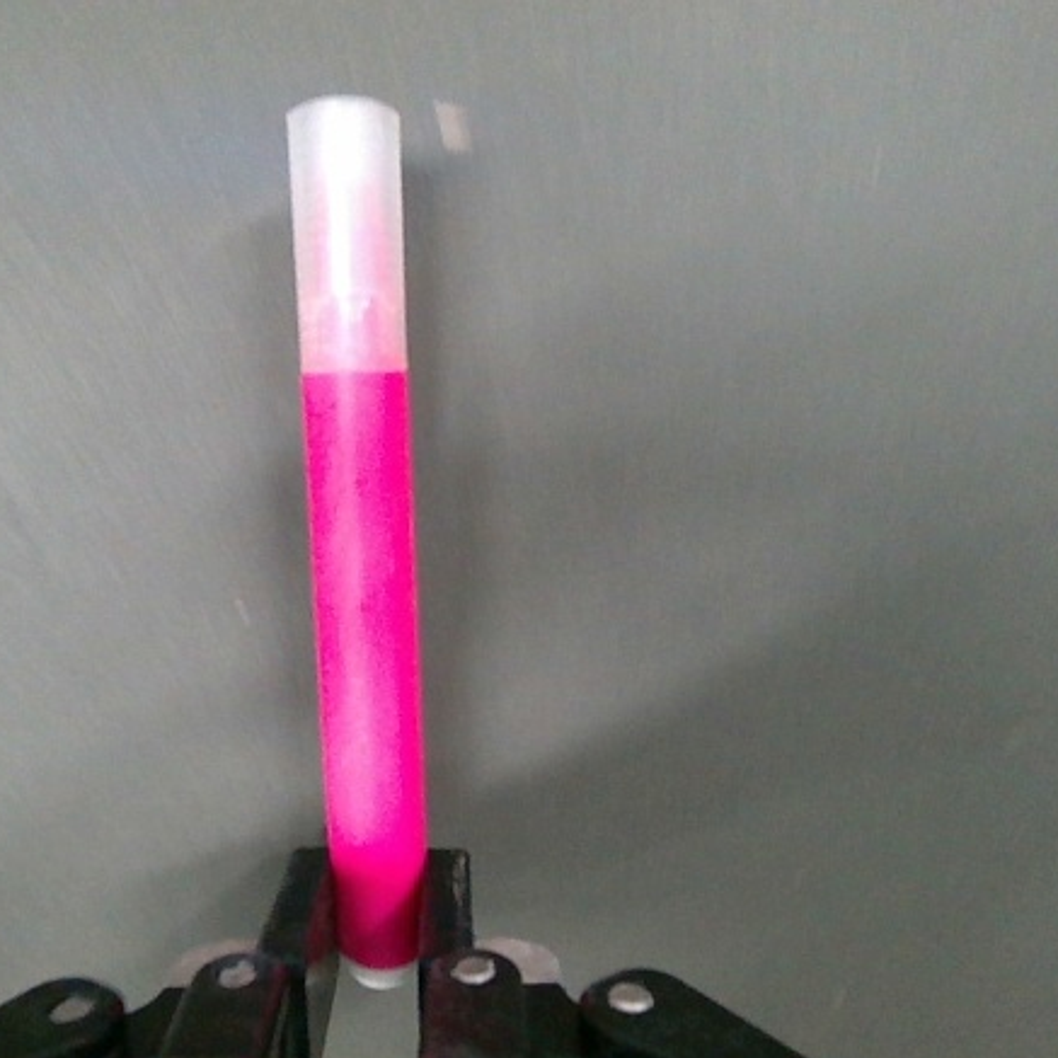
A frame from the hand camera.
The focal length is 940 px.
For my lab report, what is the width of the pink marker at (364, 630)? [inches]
Approximately 0.6 in.
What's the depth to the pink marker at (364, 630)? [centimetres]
Approximately 13.8 cm.
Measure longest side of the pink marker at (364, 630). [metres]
Approximately 0.130 m.
